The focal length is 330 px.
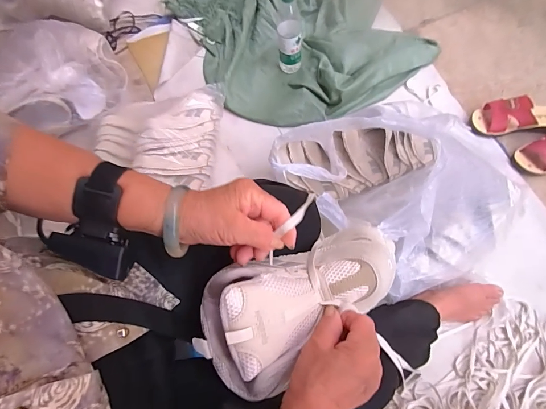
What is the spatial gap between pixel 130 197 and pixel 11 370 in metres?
0.147

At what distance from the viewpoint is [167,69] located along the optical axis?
3.500 feet

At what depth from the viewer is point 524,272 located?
2.471ft

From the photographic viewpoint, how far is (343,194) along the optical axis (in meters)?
0.779

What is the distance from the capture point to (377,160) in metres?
0.754

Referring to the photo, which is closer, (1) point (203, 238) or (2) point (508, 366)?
(1) point (203, 238)

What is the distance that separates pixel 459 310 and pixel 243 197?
1.995ft

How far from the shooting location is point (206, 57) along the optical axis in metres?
1.032

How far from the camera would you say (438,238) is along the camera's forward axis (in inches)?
23.14

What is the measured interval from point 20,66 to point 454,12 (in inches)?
47.43

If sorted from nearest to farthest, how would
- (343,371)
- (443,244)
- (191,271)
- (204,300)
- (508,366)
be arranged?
(343,371), (204,300), (191,271), (443,244), (508,366)

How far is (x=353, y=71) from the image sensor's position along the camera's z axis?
90.8 centimetres

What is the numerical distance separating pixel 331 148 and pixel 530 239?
0.524 m

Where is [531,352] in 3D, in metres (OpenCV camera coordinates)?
(0.537, 0.310, 0.685)

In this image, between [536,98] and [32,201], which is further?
[536,98]

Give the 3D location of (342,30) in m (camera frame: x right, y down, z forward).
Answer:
(0.197, -0.495, 0.984)

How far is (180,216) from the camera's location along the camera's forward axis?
28.3 cm

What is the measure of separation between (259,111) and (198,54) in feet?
0.995

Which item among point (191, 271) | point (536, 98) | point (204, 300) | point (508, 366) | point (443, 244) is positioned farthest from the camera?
point (536, 98)

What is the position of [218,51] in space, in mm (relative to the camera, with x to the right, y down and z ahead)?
(-165, -457, 1027)

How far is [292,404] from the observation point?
25.9 centimetres

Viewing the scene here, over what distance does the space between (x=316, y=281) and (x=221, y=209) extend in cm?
12.4

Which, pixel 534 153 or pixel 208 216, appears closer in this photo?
pixel 208 216
